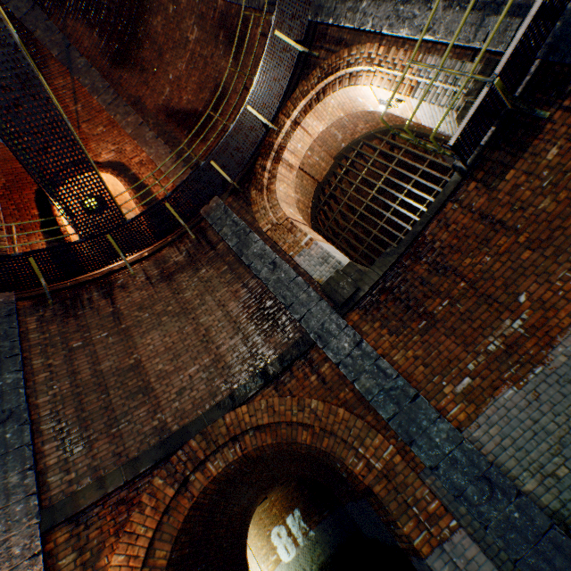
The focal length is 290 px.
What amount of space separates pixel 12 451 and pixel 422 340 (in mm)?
6698

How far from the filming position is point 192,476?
4594 millimetres

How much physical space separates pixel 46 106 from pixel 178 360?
5230 mm

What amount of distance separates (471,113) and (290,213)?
431 cm

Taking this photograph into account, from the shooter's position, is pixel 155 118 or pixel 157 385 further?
pixel 155 118

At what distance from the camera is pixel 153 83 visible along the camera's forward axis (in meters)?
9.46

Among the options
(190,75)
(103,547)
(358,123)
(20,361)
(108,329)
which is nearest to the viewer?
(103,547)

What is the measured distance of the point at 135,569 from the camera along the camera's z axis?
3.74 metres

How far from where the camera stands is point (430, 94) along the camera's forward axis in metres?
5.22

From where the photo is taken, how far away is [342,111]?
7.21 m

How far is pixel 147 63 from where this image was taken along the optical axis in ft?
30.7

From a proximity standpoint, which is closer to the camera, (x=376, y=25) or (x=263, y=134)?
(x=376, y=25)

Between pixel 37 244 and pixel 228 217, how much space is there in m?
5.37

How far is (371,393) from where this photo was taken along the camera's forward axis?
183 inches

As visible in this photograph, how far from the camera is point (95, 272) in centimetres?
745

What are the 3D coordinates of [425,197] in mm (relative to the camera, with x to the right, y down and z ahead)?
(3811, -2399, 7793)

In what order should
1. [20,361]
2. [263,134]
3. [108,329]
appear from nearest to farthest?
[20,361] → [108,329] → [263,134]

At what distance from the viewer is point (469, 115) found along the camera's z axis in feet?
12.5

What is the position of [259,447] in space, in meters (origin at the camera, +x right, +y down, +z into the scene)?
(-0.45, 2.79, 4.93)

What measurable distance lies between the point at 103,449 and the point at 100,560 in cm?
145

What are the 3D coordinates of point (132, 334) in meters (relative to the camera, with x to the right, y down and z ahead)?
(-3.41, 1.08, 6.36)

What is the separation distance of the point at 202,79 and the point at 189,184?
4.25 meters

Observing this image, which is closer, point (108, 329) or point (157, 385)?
point (157, 385)
